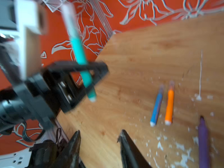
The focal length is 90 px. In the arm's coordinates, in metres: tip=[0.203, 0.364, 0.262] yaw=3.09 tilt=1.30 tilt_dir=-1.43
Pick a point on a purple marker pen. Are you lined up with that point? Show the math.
Purple marker pen: pixel (203, 138)
Going straight down, the gripper lands at: (154, 161)
Error right in the image ≈ 0.115 m
Error up in the image ≈ 0.029 m
Image right, in the arm's axes = (cos(yaw), sin(yaw)) = (cos(3.09), sin(3.09)) = (-0.999, 0.052)
Image up, in the arm's axes = (-sin(yaw), cos(yaw)) = (-0.052, -0.999)
Move = error right × image right + error up × image up = 0.115 × (-0.999, 0.052) + 0.029 × (-0.052, -0.999) = (-0.116, -0.023) m
Target = tip + move = (0.203, 0.364) + (-0.116, -0.023) = (0.087, 0.341) m
Distance to move = √((-0.116)² + (-0.023)²) = 0.118 m
Lined up (within 0.02 m)? 0.118 ≥ 0.02, so no
